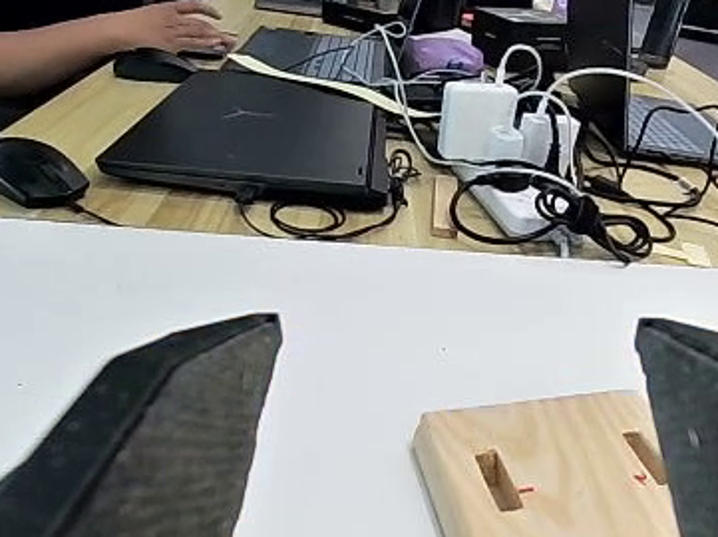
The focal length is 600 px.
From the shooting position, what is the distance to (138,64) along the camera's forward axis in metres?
0.864

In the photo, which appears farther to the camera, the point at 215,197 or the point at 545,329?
the point at 215,197

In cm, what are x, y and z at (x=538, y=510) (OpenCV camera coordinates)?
(8.1, 11.0, 25.8)

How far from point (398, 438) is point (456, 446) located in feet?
0.149

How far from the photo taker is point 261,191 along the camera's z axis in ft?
1.916

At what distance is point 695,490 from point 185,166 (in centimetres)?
56.2

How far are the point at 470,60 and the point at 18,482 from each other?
1.045 m

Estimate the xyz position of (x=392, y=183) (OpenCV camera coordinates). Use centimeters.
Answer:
(3.7, -8.7, 63.6)

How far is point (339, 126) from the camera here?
0.709m

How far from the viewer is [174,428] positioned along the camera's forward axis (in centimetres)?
7.1

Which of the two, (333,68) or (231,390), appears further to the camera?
(333,68)

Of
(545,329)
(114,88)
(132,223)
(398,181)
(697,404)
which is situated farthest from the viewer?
(114,88)

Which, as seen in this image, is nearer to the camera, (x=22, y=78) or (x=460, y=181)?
(x=460, y=181)

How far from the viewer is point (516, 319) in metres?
0.432

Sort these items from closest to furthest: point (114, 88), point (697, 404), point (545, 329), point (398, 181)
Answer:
point (697, 404) → point (545, 329) → point (398, 181) → point (114, 88)

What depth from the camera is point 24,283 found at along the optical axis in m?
0.435

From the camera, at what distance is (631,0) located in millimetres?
713

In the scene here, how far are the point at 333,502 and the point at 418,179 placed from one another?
1.441 ft

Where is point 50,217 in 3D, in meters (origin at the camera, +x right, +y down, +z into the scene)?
(-0.237, -0.037, 0.528)

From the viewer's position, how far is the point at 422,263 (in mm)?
494

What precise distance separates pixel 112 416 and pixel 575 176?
0.603 metres

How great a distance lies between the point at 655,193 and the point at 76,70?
0.753 m

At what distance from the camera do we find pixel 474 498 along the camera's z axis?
0.263m
